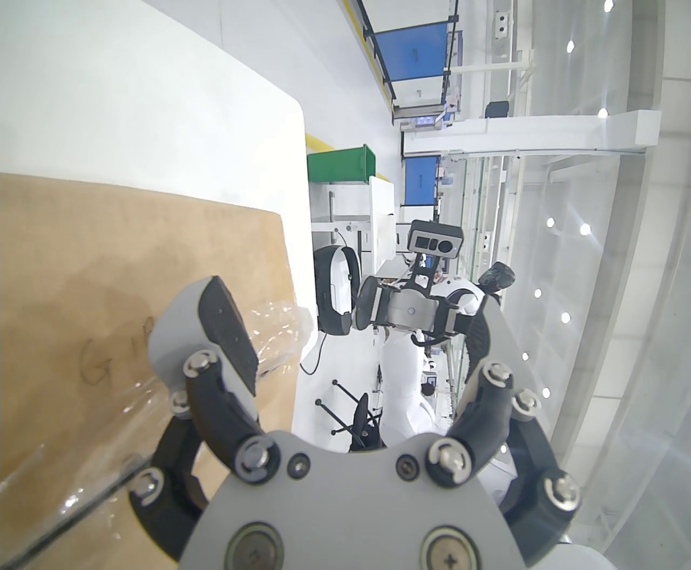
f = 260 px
1. Determine whether the surface at (197, 260) is positioned farther from the camera than the surface at (494, 96). True or false?
False
2. Tell me the distance from the viewpoint to the box at (108, 270). (in cm) Reply in plain English.
The box at (108, 270) is at a depth of 10.0 cm.
3. Camera-to-surface at (266, 220) range in cm? Reply in plain English.
The estimated depth of the surface at (266, 220) from the camera is 20.3 cm.
4. Depth reading at the surface at (168, 364) in cm? Reply in plain English.
Along the camera's viewing axis, the surface at (168, 364) is 7.8 cm out.
5. What depth does the camera see the surface at (250, 424) at in cm? Reply in plain English.
The surface at (250, 424) is at a depth of 6.9 cm.
